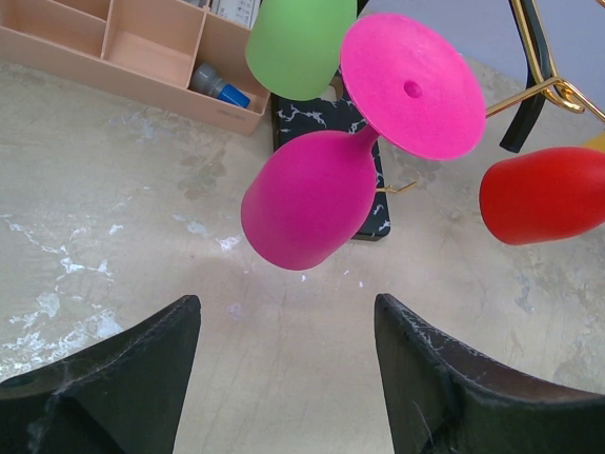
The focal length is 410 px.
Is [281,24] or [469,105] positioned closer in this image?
[469,105]

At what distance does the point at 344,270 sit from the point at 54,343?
0.941 ft

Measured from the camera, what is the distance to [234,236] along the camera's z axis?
1.392 feet

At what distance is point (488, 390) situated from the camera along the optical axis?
65 mm

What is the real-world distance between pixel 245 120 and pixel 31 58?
0.683ft

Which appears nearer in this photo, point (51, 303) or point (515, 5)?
point (515, 5)

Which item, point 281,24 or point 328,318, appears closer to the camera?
point 281,24

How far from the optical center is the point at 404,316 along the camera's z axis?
117 mm

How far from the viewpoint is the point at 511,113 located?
0.734 meters

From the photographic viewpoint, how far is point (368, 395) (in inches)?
16.61

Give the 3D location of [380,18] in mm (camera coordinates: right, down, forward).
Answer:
(35, -93, 183)

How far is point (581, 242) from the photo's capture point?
0.681 metres

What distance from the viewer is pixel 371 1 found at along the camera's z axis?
2.181 feet

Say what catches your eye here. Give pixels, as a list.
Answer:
- pink glass (309,199)
- green glass (299,32)

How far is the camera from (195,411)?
35.0 centimetres

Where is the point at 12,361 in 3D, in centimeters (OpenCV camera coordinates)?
(-22.2, 10.3, 31.1)

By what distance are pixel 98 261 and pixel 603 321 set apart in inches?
28.32

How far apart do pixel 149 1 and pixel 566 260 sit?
0.681 metres
